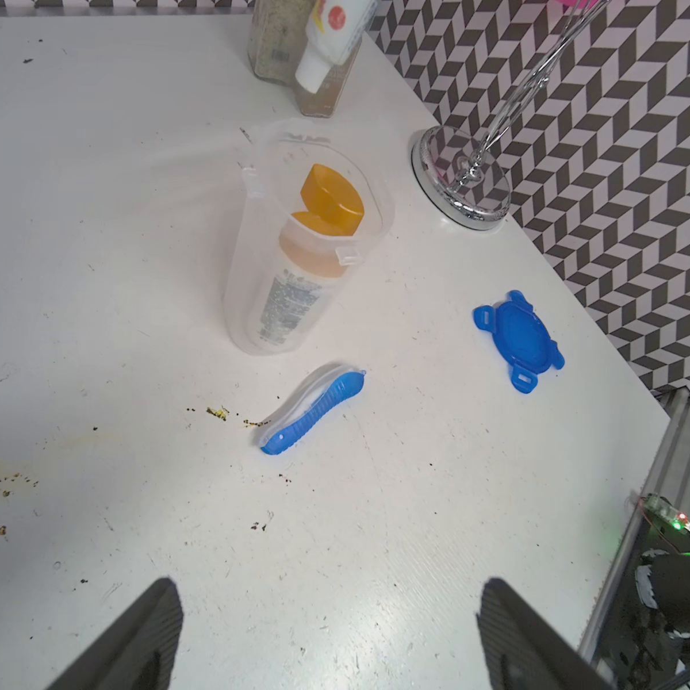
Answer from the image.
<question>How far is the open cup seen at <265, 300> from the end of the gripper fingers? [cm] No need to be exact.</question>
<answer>19 cm.</answer>
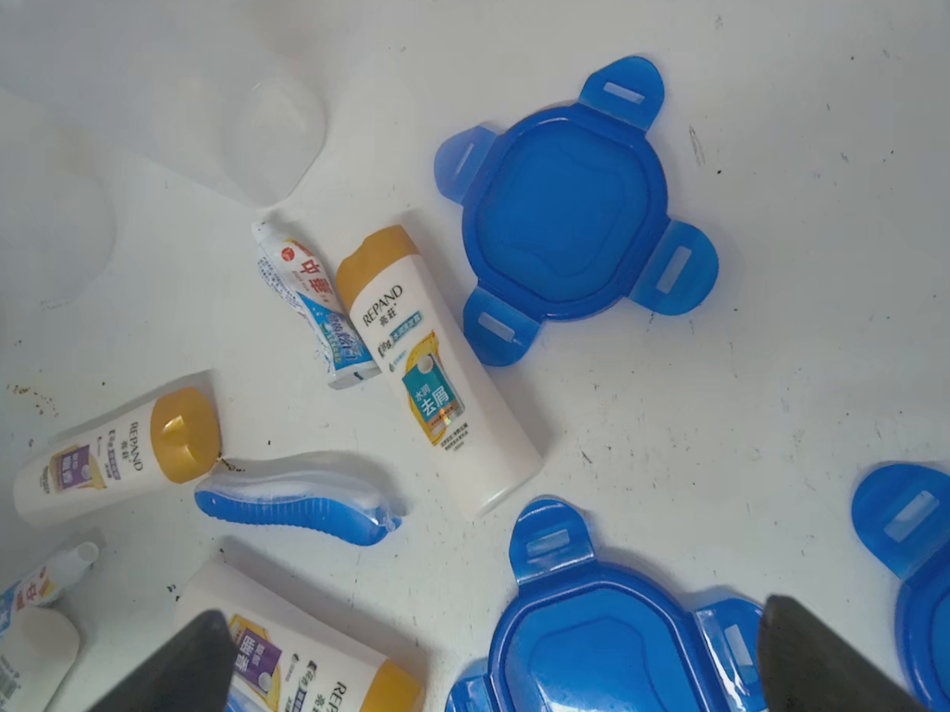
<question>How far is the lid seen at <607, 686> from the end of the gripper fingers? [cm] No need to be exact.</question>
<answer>12 cm.</answer>
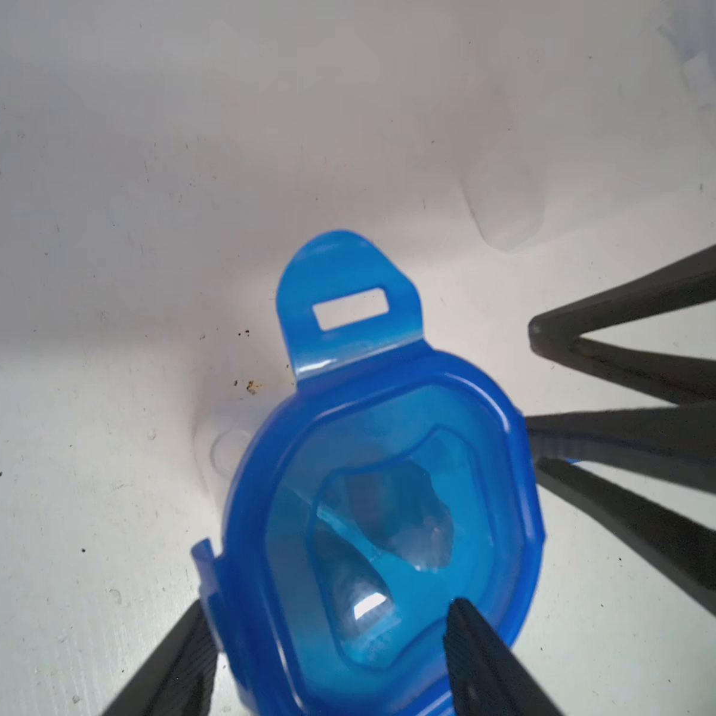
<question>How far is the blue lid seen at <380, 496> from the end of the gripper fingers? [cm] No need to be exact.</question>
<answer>3 cm.</answer>
